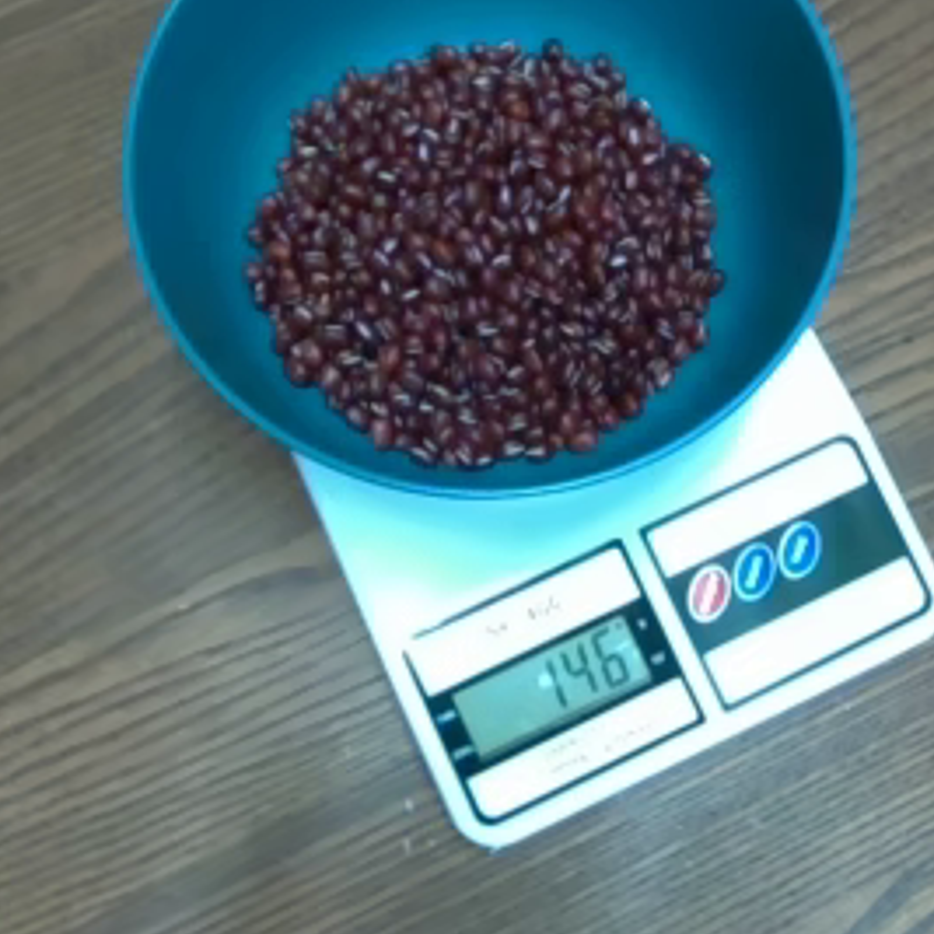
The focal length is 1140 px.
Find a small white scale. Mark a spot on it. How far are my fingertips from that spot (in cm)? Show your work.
Where the fingertips would meet: pixel (506, 856), depth ≈ 9.5 cm
Small white scale: pixel (610, 620), depth ≈ 31.9 cm
Forward = object depth − fingertip depth = 31.9 − 9.5 = 22.4 cm
Right of the fingertips ≈ 2.7 cm
Down from the fingertips ≈ 1.3 cm
Distance = √(forward² + right² + down²) = √(22.4² + 2.7² + 1.3²) = 22.6 cm
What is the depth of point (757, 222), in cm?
30.4
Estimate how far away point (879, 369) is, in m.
0.357
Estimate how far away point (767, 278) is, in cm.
29.3
